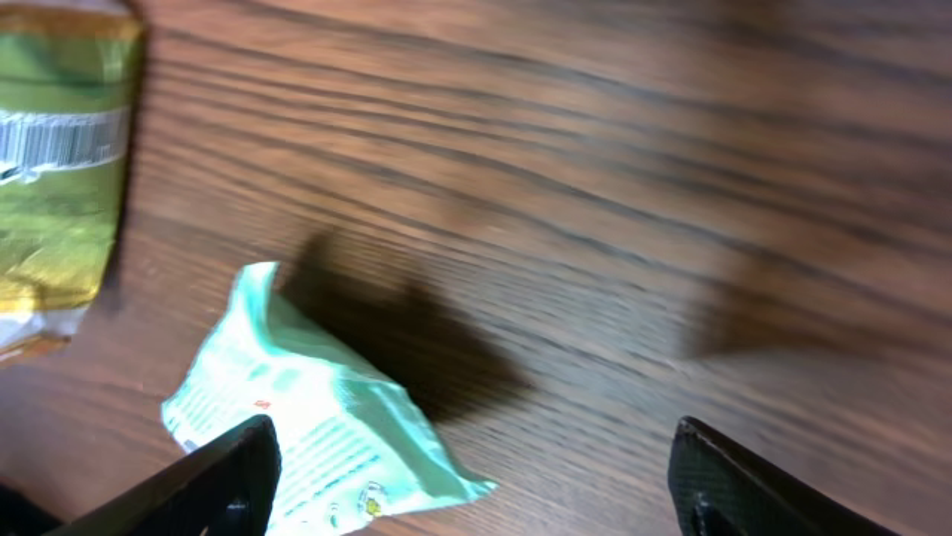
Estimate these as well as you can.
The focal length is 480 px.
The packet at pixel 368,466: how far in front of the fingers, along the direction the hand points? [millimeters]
18 millimeters
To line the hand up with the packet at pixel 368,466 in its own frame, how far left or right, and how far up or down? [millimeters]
Left 26 millimeters, down 26 millimeters
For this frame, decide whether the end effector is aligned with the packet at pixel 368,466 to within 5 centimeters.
Yep
